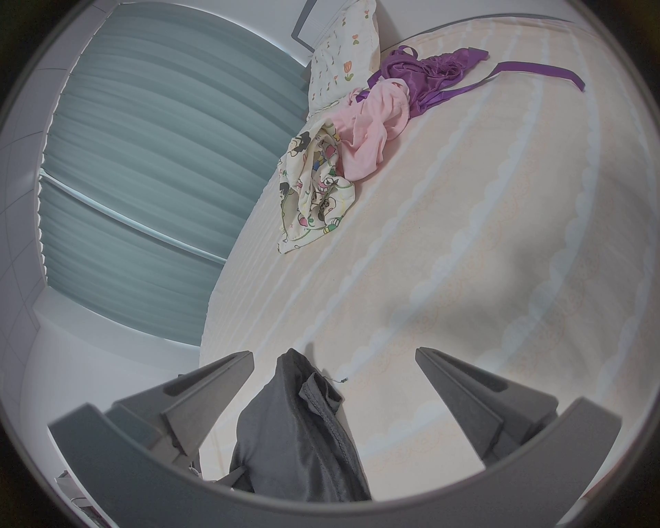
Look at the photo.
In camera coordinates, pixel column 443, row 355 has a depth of 0.072 m.
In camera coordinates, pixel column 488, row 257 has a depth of 0.109 m.
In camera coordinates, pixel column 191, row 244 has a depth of 1.381 m.
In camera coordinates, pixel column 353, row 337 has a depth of 0.181 m.
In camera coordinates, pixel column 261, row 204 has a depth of 0.929 m.
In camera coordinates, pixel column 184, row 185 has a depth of 1.102 m.
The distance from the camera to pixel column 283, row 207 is 0.303 m.
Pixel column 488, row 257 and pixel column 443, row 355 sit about 0.091 m from each other.
